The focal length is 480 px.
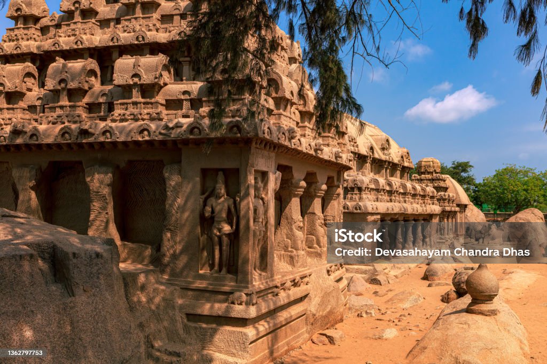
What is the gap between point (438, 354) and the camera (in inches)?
317

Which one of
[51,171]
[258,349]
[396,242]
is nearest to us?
[258,349]

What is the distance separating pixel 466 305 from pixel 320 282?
9.88 feet

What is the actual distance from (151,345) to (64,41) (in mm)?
7573

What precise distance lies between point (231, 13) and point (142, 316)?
4.44m

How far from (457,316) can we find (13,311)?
729 cm

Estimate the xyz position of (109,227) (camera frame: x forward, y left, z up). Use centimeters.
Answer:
(863, 292, -80)

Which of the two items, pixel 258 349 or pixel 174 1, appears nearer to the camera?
pixel 258 349

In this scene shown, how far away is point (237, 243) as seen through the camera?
794cm

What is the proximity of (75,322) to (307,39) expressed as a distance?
15.5 feet

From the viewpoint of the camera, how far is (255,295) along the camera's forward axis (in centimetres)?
773

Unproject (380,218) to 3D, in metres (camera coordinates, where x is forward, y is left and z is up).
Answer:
(19.72, -4.34, -1.49)

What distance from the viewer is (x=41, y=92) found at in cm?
1108

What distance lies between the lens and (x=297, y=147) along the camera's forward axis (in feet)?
29.7

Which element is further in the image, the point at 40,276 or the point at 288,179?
the point at 288,179

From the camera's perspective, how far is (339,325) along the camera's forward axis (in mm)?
11445

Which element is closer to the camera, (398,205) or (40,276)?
(40,276)

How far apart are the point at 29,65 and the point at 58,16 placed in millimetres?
1492

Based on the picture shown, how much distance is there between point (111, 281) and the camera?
5.88 meters

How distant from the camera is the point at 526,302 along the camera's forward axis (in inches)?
478

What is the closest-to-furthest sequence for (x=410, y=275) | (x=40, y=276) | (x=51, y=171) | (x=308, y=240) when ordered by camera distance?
(x=40, y=276)
(x=51, y=171)
(x=308, y=240)
(x=410, y=275)

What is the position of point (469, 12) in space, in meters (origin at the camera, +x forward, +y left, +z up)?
(6.60, -2.67, 2.31)

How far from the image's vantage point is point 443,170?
5747 cm
